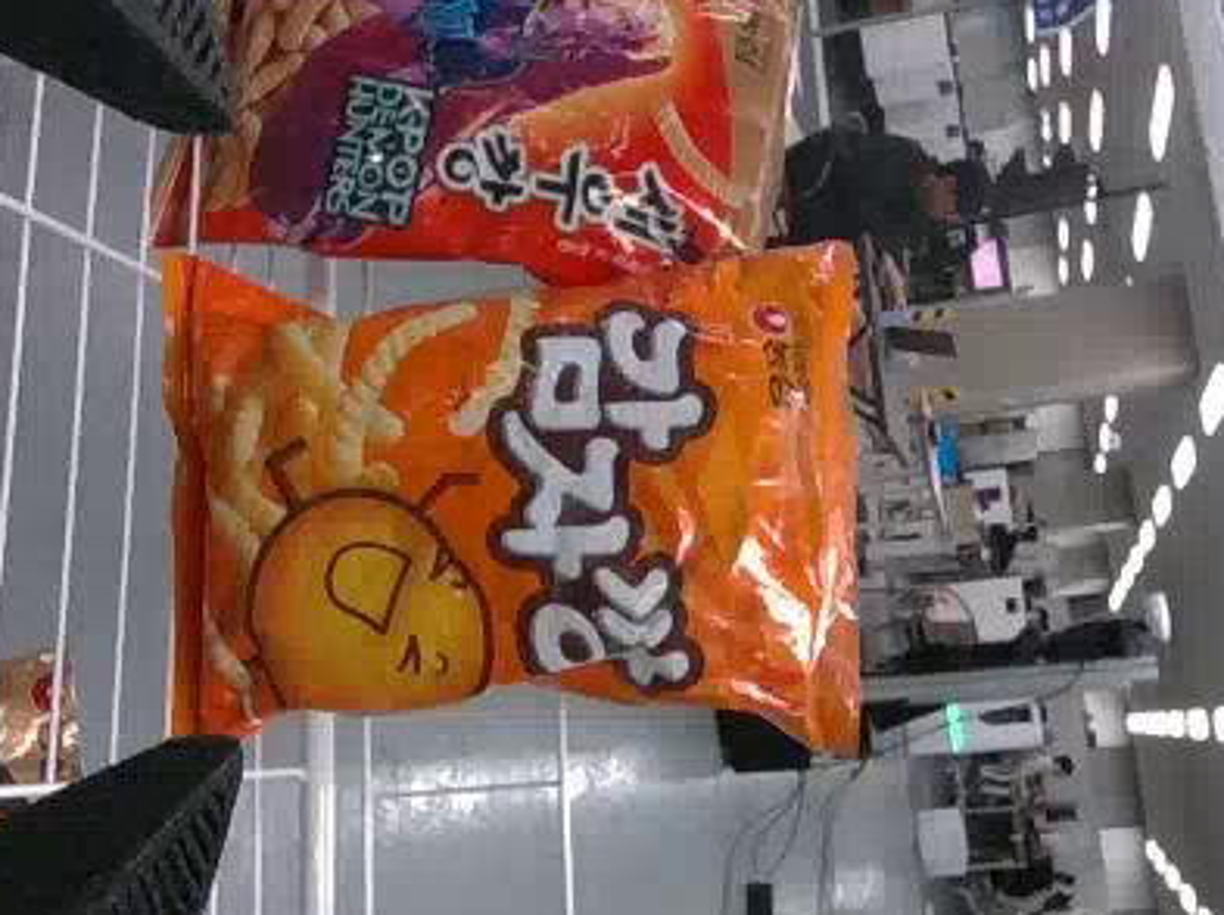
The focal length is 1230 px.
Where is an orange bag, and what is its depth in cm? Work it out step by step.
Location: (450, 499)
Edges: (174, 509), (853, 499)
Apparent span = √((853 - 174)² + (509 - 499)²) = 679 px
Physical span ≈ 21.9 cm
Depth = focal length × physical span / apparent span = 1230 × 21.9 / 679 = 39.7 cm
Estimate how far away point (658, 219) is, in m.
0.442
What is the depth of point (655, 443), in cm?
38.6
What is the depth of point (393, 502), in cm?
37.7
